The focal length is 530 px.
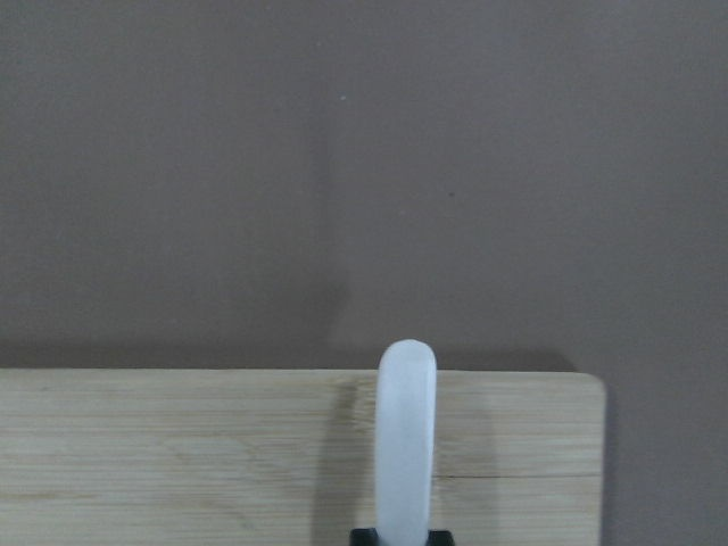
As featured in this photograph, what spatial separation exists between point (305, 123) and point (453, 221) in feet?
0.216

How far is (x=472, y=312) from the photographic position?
0.199 m

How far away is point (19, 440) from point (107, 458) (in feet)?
0.095

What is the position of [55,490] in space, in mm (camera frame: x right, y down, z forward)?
(-102, 71, 174)

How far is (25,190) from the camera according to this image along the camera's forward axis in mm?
189

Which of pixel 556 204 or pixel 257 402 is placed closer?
pixel 257 402

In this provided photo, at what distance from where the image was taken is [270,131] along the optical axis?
195 millimetres

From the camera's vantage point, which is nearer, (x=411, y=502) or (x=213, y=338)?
(x=411, y=502)

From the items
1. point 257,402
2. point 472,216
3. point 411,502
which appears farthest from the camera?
point 472,216

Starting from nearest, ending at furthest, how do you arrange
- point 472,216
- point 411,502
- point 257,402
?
point 411,502, point 257,402, point 472,216

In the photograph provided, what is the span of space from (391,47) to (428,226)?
0.069m

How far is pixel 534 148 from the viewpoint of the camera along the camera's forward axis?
20.2 cm

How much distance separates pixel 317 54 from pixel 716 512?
234 mm

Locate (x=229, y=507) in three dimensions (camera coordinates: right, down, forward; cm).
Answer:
(-4.5, 7.8, 17.7)

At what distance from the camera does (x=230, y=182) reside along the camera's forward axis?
194mm

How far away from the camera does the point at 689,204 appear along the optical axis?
206 millimetres

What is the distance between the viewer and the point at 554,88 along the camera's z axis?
202 mm

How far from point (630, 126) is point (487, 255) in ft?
0.247

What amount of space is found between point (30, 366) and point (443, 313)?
0.150 m

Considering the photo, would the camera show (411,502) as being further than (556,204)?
No

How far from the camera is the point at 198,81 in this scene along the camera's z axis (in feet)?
0.634

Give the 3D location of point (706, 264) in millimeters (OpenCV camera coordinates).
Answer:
(134, -5, 206)

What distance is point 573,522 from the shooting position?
185 mm
